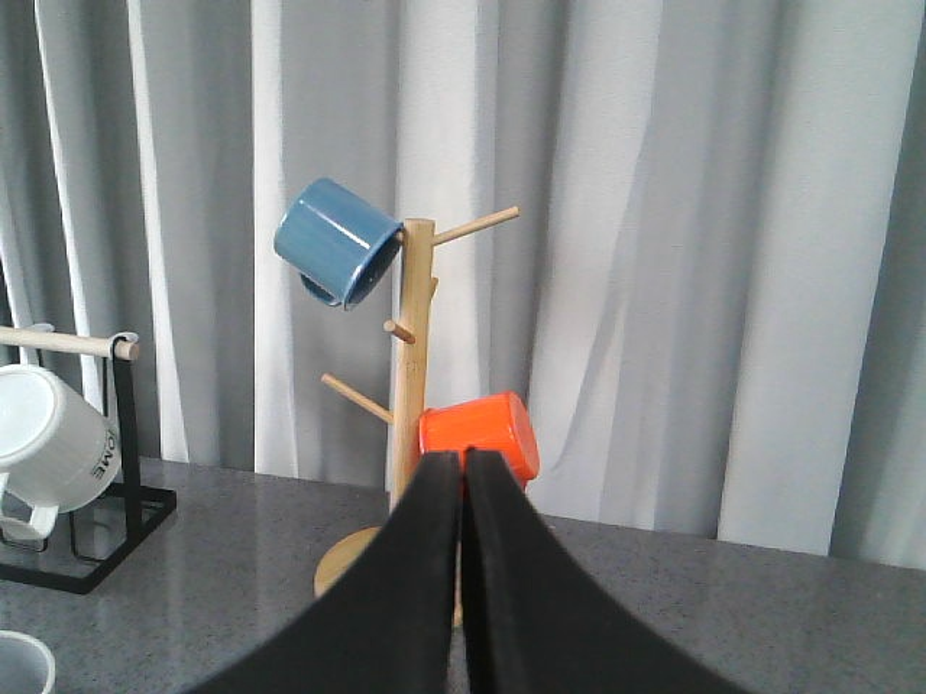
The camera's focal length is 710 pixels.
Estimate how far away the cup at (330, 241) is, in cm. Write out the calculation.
True span ≈ 7.8 cm
Endpoints: (287, 212), (381, 275)
Span in pixels = √((381 − 287)² + (275 − 212)²) = 113 px
Depth = focal length × true span ÷ span in pixels = 710 × 7.8 ÷ 113 = 49.0 cm
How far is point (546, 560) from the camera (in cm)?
8.0
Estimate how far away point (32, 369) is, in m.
0.51
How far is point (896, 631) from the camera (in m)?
0.55
